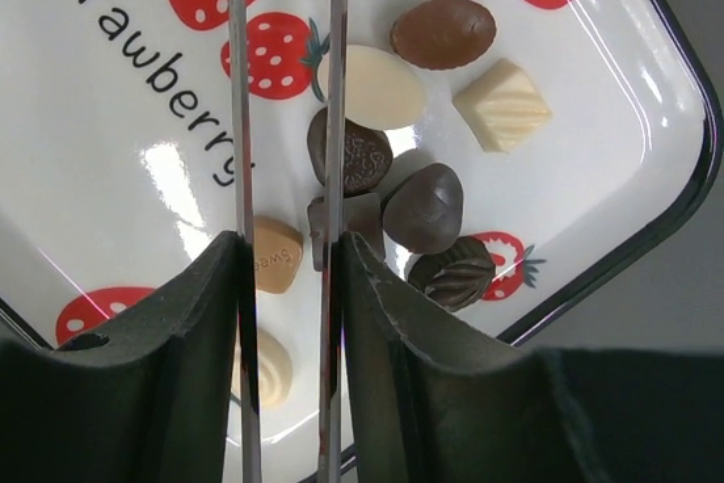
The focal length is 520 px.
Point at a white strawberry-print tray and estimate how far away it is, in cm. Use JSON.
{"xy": [58, 121], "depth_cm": 19.0}
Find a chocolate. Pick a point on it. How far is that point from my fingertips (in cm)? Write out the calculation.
Where the fingertips would meet: at (291, 242), depth ~ 14.9 cm
Chocolate: at (445, 33), depth ~ 17.9 cm
Forward = object depth - fingertip depth = 17.9 - 14.9 = 3.0 cm
Right of the fingertips ~ 5.3 cm
Down from the fingertips ~ -6.8 cm
Straight-line distance = sqrt(forward**2 + right**2 + down**2) = sqrt(3.0**2 + 5.3**2 + (-6.8)**2) = 9.1 cm
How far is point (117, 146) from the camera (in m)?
0.194
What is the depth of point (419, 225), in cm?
19.2
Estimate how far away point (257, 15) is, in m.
0.188
